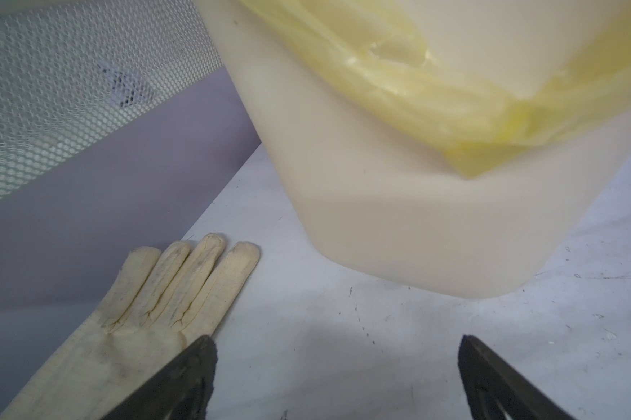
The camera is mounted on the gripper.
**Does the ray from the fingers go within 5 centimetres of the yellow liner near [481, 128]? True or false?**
False.

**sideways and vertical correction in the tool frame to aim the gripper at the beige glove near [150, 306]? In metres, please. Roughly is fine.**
Shift 0.16 metres to the left and 0.07 metres down.

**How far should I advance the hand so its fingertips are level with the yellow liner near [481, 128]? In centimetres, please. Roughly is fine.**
1 centimetre.

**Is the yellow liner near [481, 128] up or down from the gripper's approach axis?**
It's up.

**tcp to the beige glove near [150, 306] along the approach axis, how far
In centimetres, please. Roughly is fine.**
9 centimetres.

